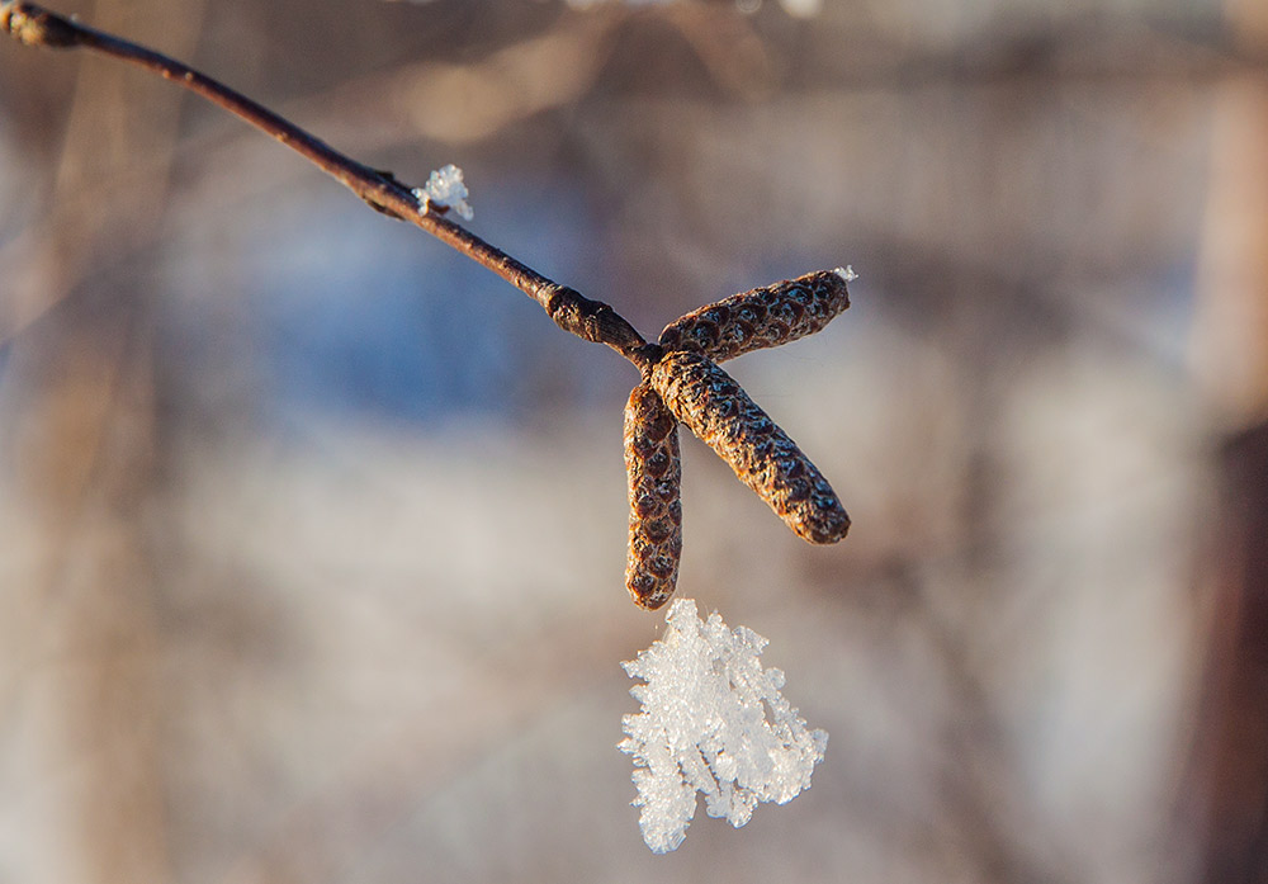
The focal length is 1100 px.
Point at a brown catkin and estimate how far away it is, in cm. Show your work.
Location: (653, 499)
Edge pixels: (646, 382), (656, 608)
Apparent span = √((656 - 646)² + (608 - 382)²) = 226 px
Physical span ≈ 1.8 cm
Depth = focal length × physical span / apparent span = 1100 × 1.8 / 226 = 8.8 cm
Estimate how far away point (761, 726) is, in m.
0.13
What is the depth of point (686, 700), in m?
0.13
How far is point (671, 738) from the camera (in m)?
0.13
